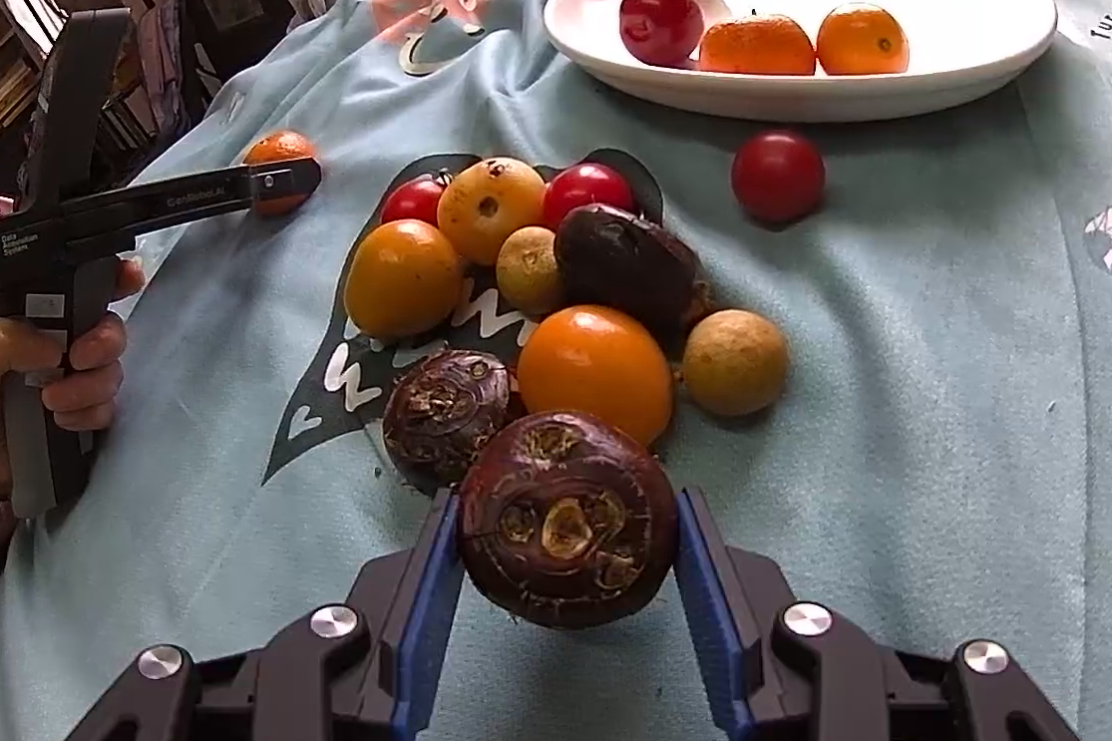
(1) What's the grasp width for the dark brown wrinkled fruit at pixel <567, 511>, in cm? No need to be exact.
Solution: 4 cm
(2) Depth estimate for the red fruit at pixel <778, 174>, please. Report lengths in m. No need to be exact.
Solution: 0.18 m
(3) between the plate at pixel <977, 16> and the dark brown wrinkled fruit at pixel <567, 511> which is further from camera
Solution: the plate
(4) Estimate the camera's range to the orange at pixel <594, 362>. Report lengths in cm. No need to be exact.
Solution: 14 cm
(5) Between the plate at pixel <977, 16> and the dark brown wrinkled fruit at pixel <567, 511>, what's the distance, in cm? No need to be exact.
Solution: 31 cm
